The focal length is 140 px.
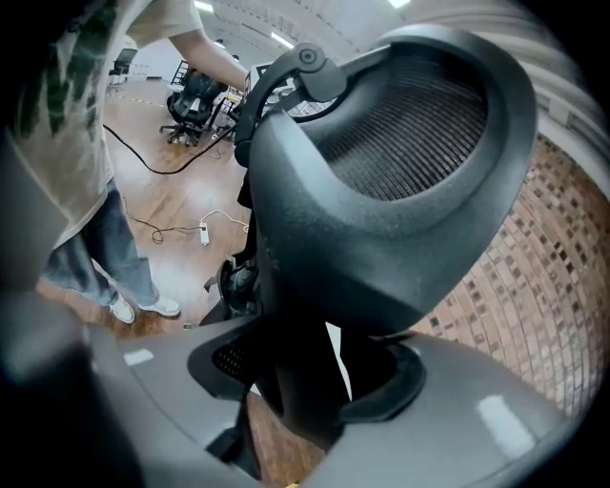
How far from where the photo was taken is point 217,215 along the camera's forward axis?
122.8cm

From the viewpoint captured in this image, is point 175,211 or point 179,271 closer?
point 179,271

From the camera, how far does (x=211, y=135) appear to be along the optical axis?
1.869 meters

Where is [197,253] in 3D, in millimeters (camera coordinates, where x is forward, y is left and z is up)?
(928, 831, -54)

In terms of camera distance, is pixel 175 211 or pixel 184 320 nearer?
pixel 184 320

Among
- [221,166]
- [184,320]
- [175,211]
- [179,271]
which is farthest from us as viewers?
[221,166]

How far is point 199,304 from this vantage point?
2.486ft

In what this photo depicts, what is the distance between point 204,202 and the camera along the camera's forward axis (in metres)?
1.190

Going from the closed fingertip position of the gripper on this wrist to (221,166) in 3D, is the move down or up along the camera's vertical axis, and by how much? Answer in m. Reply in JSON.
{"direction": "up", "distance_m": 1.149}

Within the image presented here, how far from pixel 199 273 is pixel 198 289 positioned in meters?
0.120

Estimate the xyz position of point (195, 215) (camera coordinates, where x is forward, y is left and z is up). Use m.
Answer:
(1.060, 0.984, 0.264)

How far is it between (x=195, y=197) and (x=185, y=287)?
2.905ft

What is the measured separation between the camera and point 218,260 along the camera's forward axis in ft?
3.349

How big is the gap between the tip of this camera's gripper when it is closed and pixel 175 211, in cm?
143.0

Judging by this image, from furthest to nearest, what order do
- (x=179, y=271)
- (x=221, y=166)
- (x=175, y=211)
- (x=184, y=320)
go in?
(x=221, y=166), (x=175, y=211), (x=179, y=271), (x=184, y=320)

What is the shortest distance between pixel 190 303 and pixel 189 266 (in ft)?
0.868

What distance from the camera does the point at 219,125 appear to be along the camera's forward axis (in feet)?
7.223

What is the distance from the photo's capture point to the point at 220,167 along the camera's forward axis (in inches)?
64.28

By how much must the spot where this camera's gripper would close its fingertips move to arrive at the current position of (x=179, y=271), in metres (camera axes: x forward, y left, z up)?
(0.666, 0.860, -0.118)

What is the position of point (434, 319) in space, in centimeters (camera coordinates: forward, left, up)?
(52.7, -62.5, -36.7)

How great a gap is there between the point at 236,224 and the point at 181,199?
0.580m

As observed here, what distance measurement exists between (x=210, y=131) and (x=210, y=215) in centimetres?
220.2

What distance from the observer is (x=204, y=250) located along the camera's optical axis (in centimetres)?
97.7

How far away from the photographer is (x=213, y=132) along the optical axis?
6.513ft

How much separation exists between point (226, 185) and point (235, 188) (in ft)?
0.411
